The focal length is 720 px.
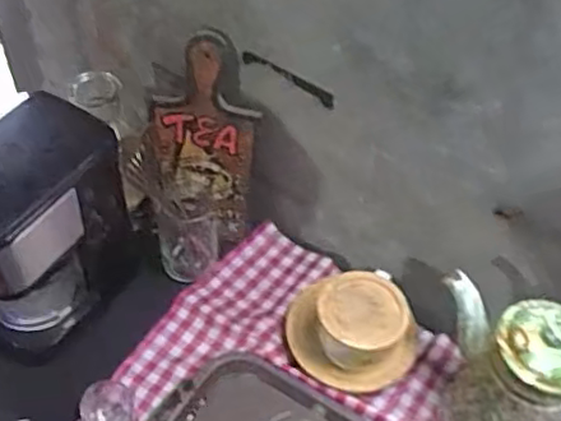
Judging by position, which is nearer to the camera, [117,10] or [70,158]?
[70,158]

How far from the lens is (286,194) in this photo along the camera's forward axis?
3.077ft

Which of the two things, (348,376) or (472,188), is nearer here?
(472,188)

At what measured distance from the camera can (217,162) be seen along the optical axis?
0.91 meters

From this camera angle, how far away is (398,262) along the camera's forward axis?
2.989 ft

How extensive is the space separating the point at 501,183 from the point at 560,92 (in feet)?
0.39

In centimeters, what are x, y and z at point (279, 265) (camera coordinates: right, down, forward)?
(-0.1, 7.4, 96.8)

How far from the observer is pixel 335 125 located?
820mm

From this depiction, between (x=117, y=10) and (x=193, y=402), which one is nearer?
(x=193, y=402)

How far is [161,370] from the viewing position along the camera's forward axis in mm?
850

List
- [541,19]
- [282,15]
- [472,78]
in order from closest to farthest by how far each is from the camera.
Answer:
[541,19] → [472,78] → [282,15]

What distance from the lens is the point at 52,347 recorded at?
854 millimetres

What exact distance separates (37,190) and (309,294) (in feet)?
1.19

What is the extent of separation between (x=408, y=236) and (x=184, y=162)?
292mm

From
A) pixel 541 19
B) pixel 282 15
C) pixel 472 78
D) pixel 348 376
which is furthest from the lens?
pixel 348 376

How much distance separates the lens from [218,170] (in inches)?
36.08

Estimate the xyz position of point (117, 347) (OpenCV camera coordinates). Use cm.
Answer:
(-20.1, 16.9, 88.3)

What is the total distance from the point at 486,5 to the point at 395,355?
397 millimetres

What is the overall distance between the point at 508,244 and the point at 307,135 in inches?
10.11

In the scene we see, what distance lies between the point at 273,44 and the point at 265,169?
0.626 feet

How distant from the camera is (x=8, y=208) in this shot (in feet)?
2.16

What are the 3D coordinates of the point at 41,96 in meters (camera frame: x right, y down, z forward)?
(-0.259, -0.124, 0.773)

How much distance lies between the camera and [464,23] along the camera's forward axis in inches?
25.60
